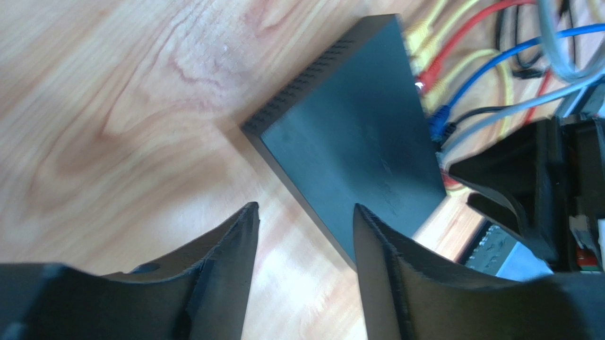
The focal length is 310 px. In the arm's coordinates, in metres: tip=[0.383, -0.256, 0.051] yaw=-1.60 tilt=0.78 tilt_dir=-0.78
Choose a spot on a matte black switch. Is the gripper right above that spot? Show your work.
Matte black switch: pixel (355, 134)
Going straight down, the gripper lands at: (268, 186)
Offset right in the picture ≈ 0.042 m
Offset up in the picture ≈ 0.030 m
Picture right, in the arm's axes = (cos(yaw), sin(yaw)) = (cos(-1.60), sin(-1.60)) = (-0.029, -1.000)
Picture up, in the arm's axes = (-sin(yaw), cos(yaw)) = (1.000, -0.029)
Move = offset right × picture right + offset up × picture up = 0.042 × (-0.029, -1.000) + 0.030 × (1.000, -0.029) = (0.029, -0.043) m
Goal = tip + move = (0.383, -0.256) + (0.029, -0.043) = (0.412, -0.299) m
Length of the move = √(0.029² + (-0.043)²) = 0.052 m
Lined up (within 0.02 m)? 0.052 ≥ 0.02, so no
